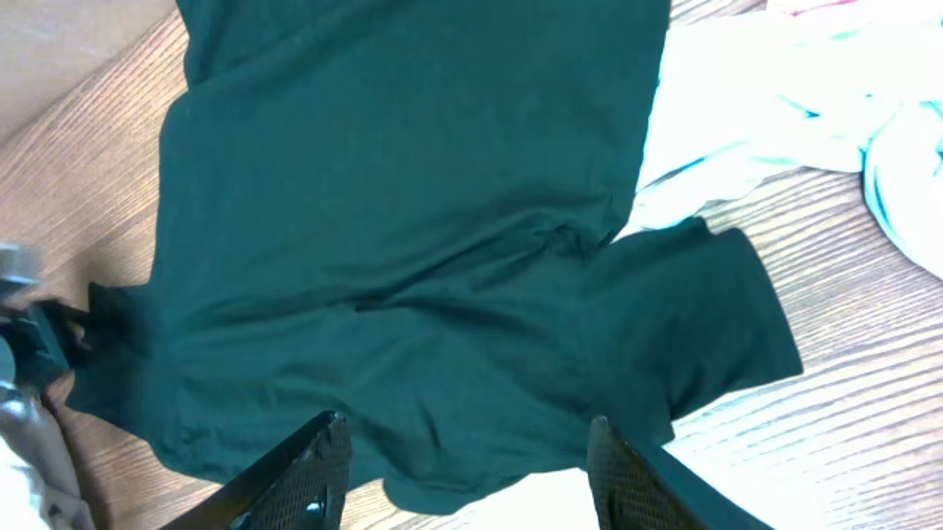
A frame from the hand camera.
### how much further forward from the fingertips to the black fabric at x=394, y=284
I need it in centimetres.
Approx. 29.2 cm

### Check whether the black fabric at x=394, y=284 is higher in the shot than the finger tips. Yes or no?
Yes

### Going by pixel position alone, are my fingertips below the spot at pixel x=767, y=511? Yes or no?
No

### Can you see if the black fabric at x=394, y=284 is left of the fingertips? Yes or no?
Yes

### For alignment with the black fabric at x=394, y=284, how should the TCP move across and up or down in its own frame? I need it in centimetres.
Left: 6.4 cm, then down: 11.6 cm

